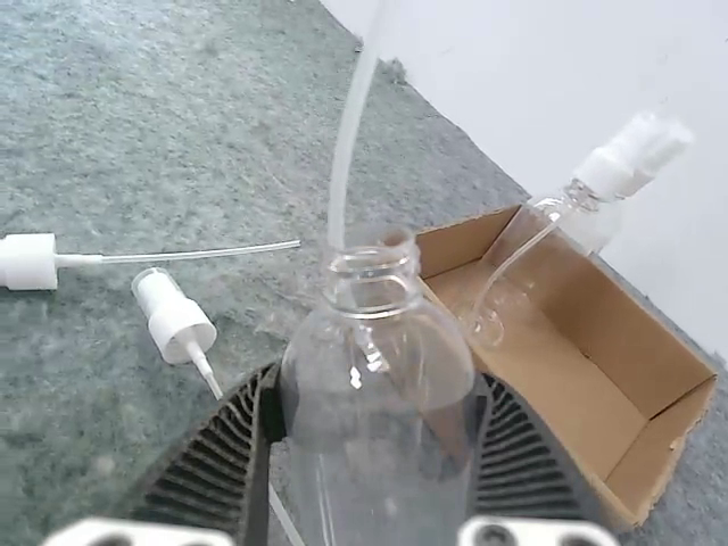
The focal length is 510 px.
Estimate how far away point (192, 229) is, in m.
0.267
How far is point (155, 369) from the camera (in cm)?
20.7
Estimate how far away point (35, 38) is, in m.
0.325
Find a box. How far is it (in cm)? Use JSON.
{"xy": [618, 387], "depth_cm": 32.4}
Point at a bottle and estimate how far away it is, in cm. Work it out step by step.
Location: (378, 374)
Edges: (281, 389), (473, 385)
Span in pixels = sqrt((473 - 281)^2 + (389 - 385)^2) = 192 px
True span ≈ 4.5 cm
Distance from the camera = focal length * true span / span in pixels = 510 * 4.5 / 192 = 12.0 cm
